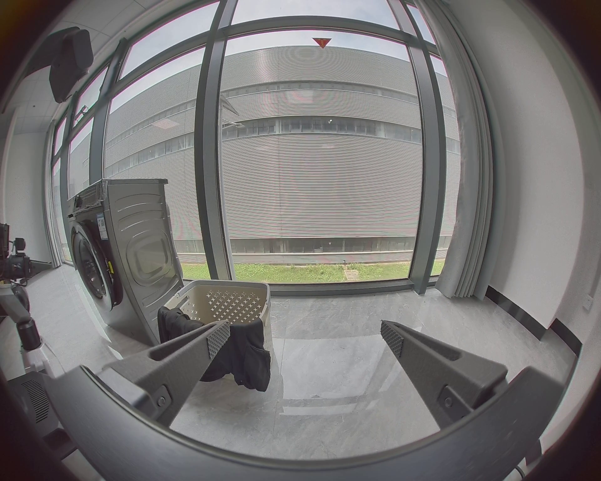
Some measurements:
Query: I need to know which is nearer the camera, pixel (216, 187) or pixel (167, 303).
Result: pixel (167, 303)
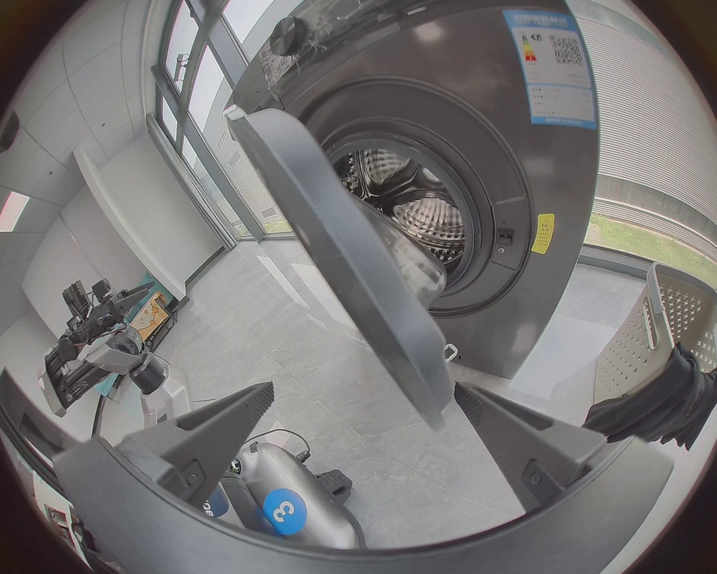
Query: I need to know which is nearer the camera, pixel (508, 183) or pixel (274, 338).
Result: pixel (508, 183)
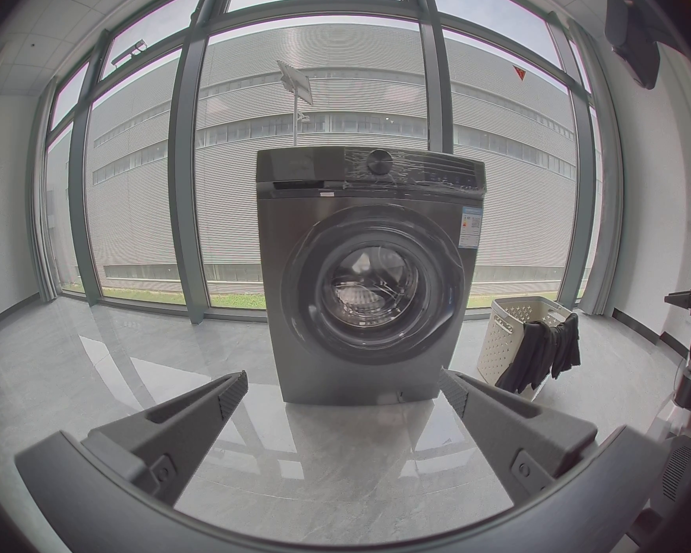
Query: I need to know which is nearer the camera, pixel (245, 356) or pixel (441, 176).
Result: pixel (441, 176)
